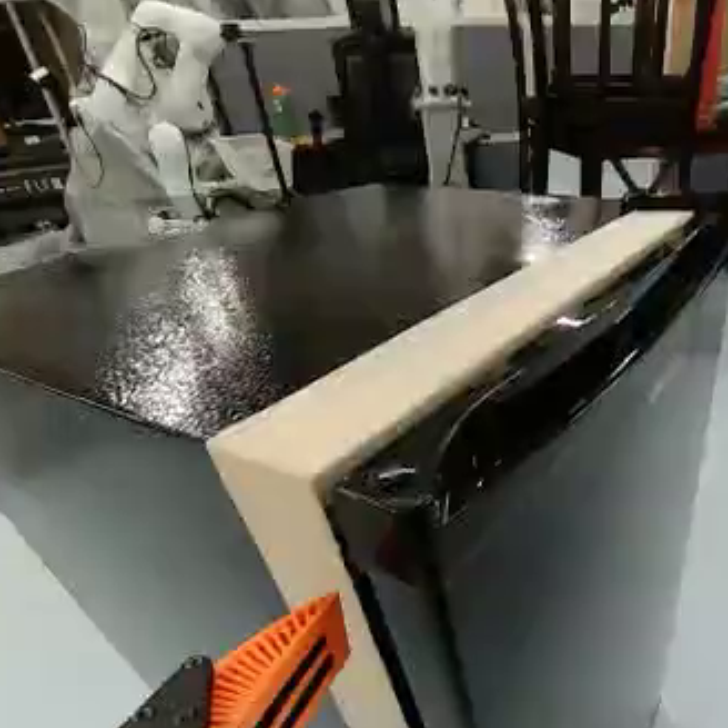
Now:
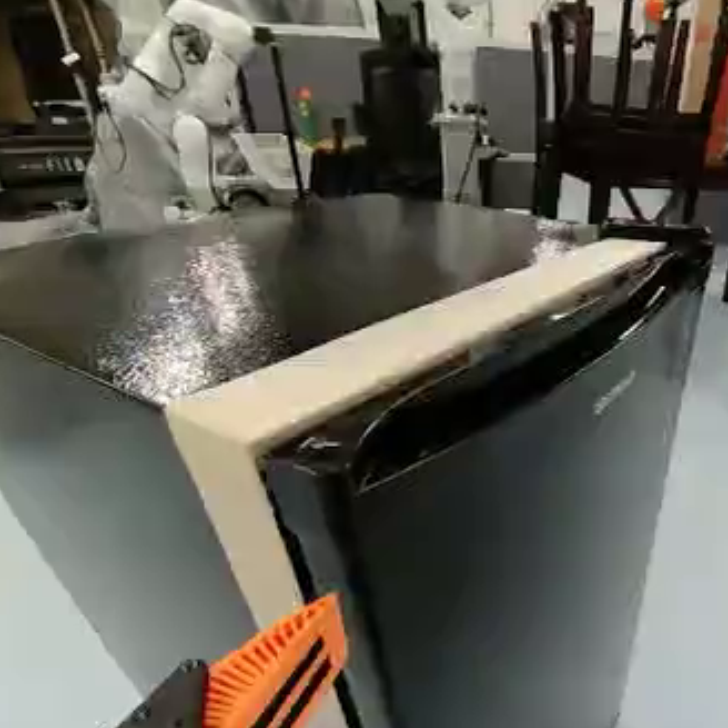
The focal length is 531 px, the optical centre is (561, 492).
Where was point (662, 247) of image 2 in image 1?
[691, 216]
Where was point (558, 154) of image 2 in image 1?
[543, 130]
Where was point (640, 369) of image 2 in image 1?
[681, 350]
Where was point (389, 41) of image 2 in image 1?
[361, 26]
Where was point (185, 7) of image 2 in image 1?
[149, 10]
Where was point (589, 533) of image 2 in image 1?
[639, 528]
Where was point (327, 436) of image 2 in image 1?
[398, 462]
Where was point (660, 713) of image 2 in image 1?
[701, 696]
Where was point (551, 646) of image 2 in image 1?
[608, 649]
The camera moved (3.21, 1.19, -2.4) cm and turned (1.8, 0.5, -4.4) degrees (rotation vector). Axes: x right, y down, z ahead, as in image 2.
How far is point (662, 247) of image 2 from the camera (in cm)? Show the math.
In image 1: (691, 216)
Lens distortion: small
Corrected for the turn = (691, 216) rotated by (-1.8, -0.5, 4.4) degrees = (704, 248)
Shift in x = 704 - 662 = 42 px
Pixels from centre = 704 - 561 = 143 px
Depth = (focal length · move right - pixels from centre · move ahead) / shift = (531 · 3.21 - 143 · (-2.4)) / 42 = (1704.51 - (-343.2)) / 42 = 2047.71 / 42 = 48.8 cm
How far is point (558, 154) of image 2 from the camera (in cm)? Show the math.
In image 1: (543, 130)
Lens distortion: small
Corrected for the turn = (543, 130) rotated by (-1.8, -0.5, 4.4) degrees = (565, 153)
Shift in x = 565 - 558 = 7 px, too small to triangulate
Depth by eye ≈ 224.1 cm
